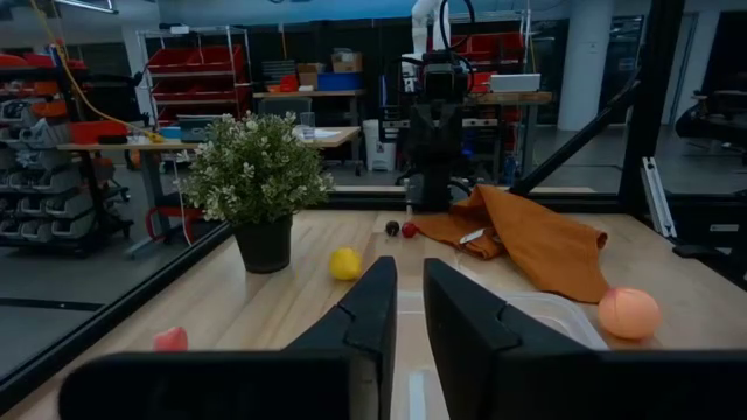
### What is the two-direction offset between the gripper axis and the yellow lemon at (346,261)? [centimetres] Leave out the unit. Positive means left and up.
(5.1, -17.3)

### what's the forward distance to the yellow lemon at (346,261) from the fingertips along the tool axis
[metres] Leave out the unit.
0.347

